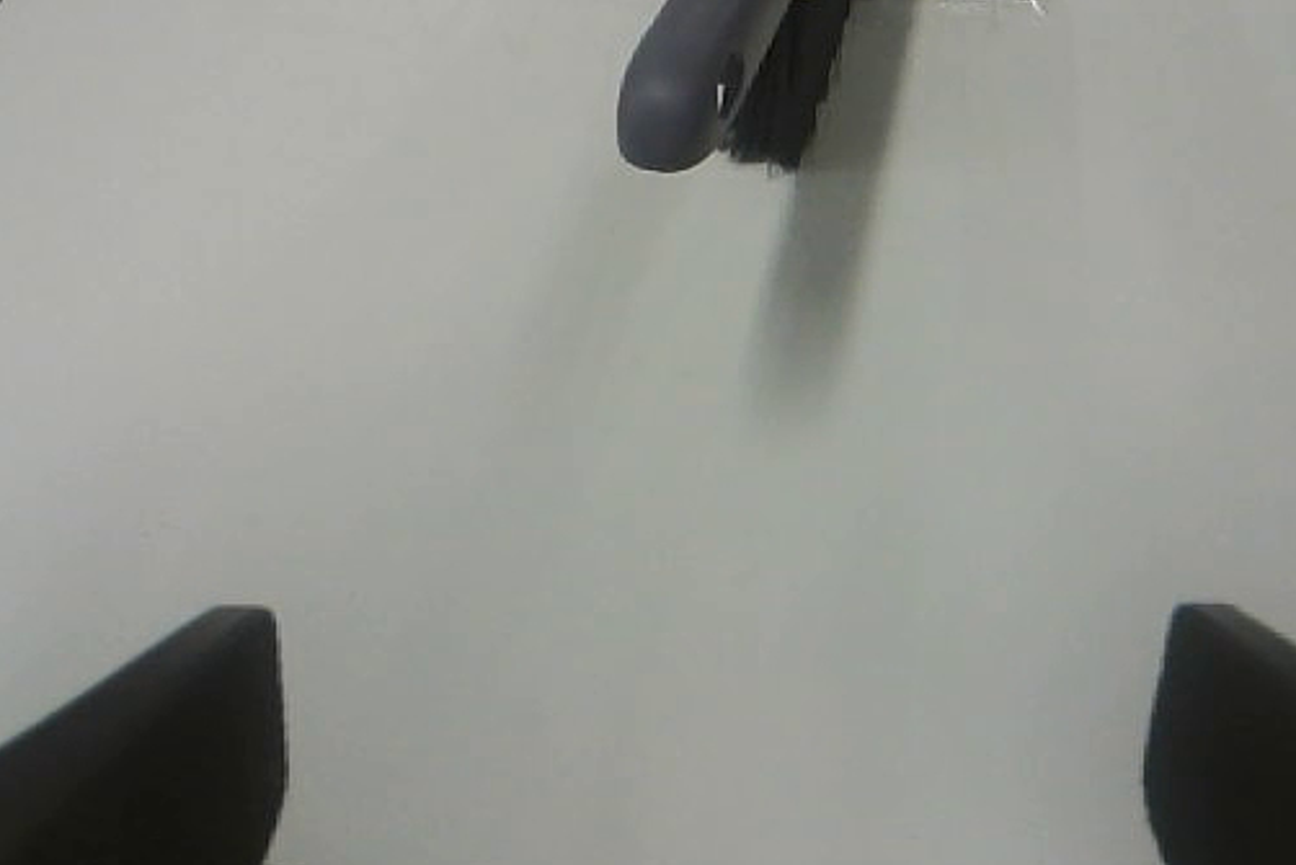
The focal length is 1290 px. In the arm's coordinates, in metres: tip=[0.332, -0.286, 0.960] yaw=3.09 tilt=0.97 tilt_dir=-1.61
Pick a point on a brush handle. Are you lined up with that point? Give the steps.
Brush handle: at (703, 45)
Spot straight below the gripper: below the image
Gap right in the image: about -0.001 m
Gap up in the image: about 0.213 m
Image right, in the arm's axes = (cos(yaw), sin(yaw)) = (cos(3.09), sin(3.09)) = (-0.999, 0.052)
Image up, in the arm's axes = (-sin(yaw), cos(yaw)) = (-0.052, -0.999)
Move = gap right * image right + gap up * image up = -0.001 * (-0.999, 0.052) + 0.213 * (-0.052, -0.999) = (-0.010, -0.213) m
Target = tip + move = (0.332, -0.286) + (-0.010, -0.213) = (0.322, -0.499) m
Distance to move = sqrt((-0.010)^2 + (-0.213)^2) = 0.213 m
Lined up (within 0.02 m)? 0.213 >= 0.02, so no
